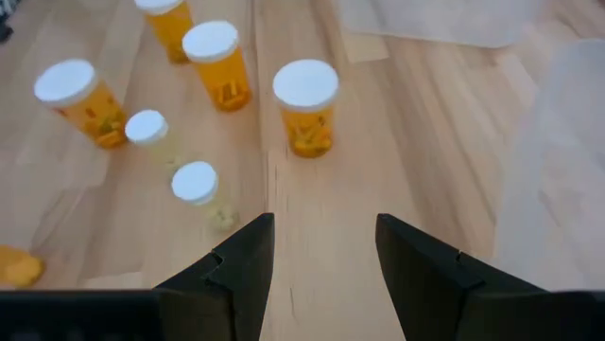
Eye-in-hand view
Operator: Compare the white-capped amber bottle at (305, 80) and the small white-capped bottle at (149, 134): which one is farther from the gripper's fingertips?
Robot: The small white-capped bottle
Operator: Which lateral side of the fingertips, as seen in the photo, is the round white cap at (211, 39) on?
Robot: Left
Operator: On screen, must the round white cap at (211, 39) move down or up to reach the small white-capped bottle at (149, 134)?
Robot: Down
